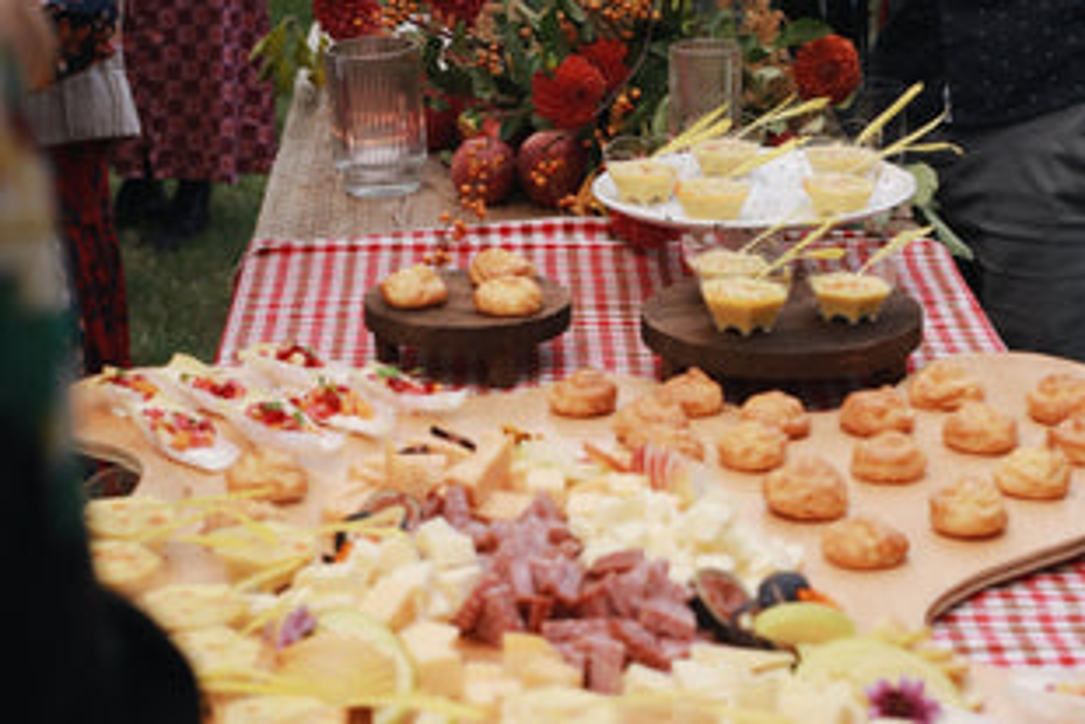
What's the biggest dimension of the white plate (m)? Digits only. 0.29
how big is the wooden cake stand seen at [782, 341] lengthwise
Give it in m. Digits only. 0.23
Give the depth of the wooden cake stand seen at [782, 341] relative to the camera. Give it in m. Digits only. 2.22
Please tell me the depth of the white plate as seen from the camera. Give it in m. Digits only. 2.43
